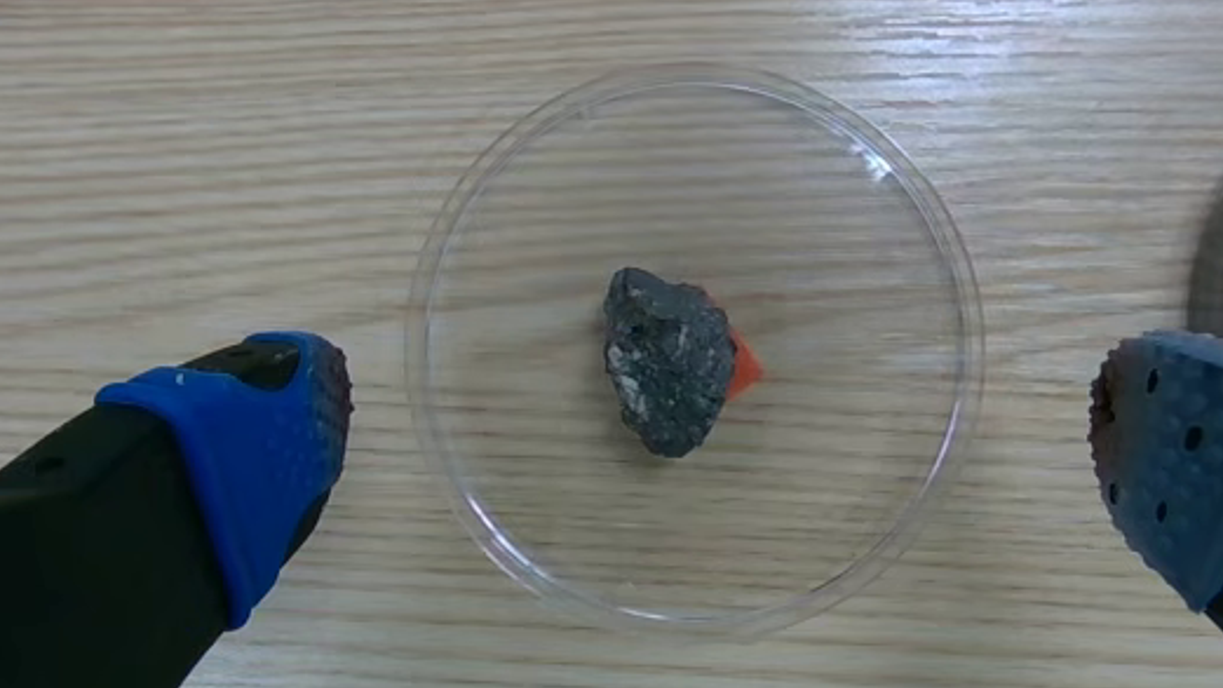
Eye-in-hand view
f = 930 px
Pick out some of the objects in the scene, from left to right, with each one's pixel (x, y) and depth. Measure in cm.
dark gray rock: [667, 348], 14.2 cm
orange sticker: [747, 367], 15.4 cm
round container: [827, 250], 15.2 cm

